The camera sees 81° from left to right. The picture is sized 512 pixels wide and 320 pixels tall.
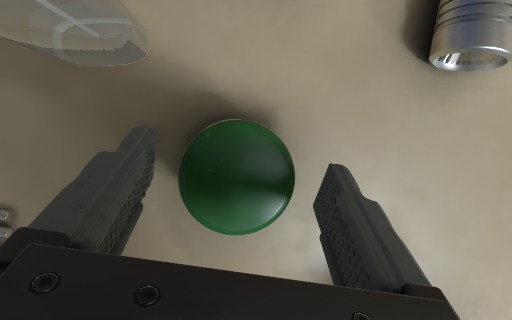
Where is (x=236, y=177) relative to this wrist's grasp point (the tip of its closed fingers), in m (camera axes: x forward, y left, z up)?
(0.007, 0.003, -0.004)

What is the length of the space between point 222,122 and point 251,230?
0.06 m

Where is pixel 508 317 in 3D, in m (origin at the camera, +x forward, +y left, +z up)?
(0.247, -0.206, -0.129)

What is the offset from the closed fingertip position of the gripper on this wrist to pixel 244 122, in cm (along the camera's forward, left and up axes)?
(0.6, -0.2, 2.5)

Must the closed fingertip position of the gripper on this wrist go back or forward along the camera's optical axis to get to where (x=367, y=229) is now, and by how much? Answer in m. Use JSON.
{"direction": "back", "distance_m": 0.044}

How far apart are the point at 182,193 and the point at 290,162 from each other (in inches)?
2.35

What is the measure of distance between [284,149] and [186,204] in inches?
2.35

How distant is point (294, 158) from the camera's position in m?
0.21

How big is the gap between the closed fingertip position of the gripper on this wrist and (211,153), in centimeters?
1.8

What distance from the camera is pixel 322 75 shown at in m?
0.20

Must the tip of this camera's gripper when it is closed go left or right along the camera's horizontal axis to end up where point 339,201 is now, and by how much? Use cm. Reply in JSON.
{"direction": "right", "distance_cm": 4.2}

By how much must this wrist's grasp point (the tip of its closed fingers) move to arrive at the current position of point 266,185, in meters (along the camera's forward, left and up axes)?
(0.009, -0.013, -0.009)

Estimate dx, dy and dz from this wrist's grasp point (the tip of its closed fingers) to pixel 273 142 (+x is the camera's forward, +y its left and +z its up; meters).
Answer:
(0.007, -0.017, 0.014)

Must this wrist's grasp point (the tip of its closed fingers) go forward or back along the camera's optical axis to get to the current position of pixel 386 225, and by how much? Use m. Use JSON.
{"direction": "back", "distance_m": 0.040}

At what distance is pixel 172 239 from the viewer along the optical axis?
20.7 centimetres

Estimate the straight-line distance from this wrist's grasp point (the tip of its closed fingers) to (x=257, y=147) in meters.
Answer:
0.02

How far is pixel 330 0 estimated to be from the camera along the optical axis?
198 mm

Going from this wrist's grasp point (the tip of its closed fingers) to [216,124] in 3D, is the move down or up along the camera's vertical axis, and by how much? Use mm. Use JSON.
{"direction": "up", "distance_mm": 24}

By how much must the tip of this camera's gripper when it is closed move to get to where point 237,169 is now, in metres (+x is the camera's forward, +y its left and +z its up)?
(0.007, 0.002, 0.000)

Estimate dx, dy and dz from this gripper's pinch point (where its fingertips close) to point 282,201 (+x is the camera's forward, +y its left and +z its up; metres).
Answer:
(0.012, -0.022, -0.018)
